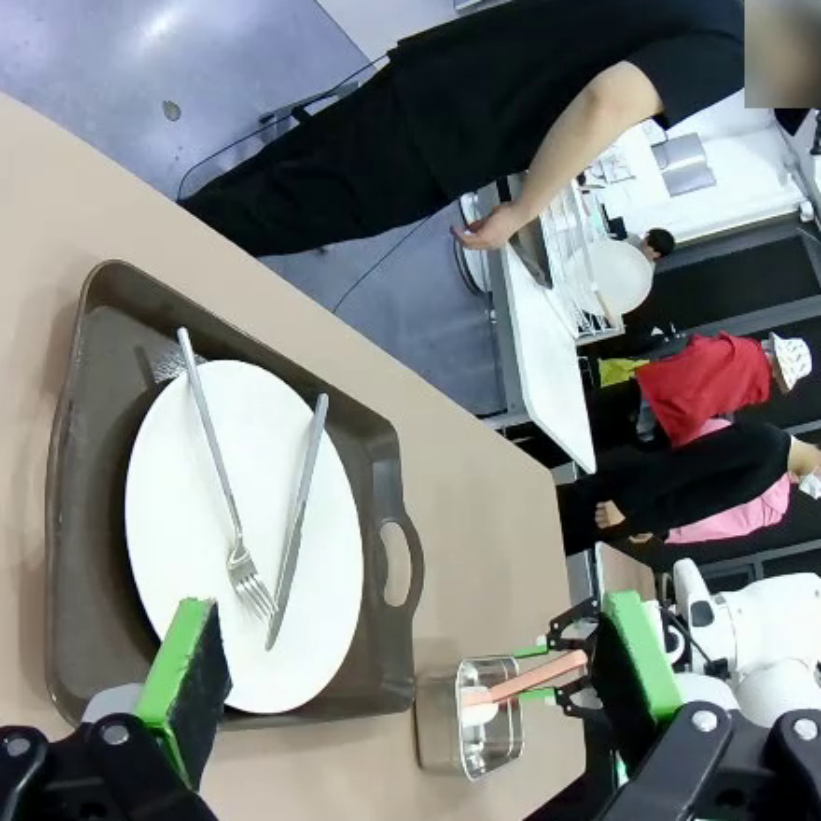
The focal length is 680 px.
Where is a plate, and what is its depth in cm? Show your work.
Pixel: (208, 525)
Edge pixels: (205, 365), (281, 709)
Apparent span = sqrt((281 - 205)**2 + (709 - 365)**2) = 352 px
Real span ~ 25.1 cm
Depth = focal length * real span / apparent span = 680 * 25.1 / 352 = 48.5 cm
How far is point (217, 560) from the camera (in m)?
0.444
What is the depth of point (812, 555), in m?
3.174
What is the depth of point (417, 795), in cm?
60.6
